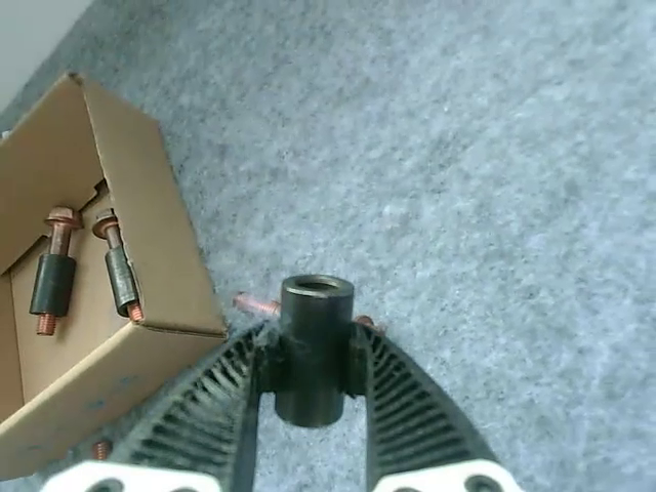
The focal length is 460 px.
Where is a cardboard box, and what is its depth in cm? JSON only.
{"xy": [69, 381], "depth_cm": 18.1}
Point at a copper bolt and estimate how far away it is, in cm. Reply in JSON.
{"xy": [65, 219], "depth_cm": 27.2}
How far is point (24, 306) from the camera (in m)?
0.29
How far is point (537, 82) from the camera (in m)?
0.17
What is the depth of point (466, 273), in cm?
16.7
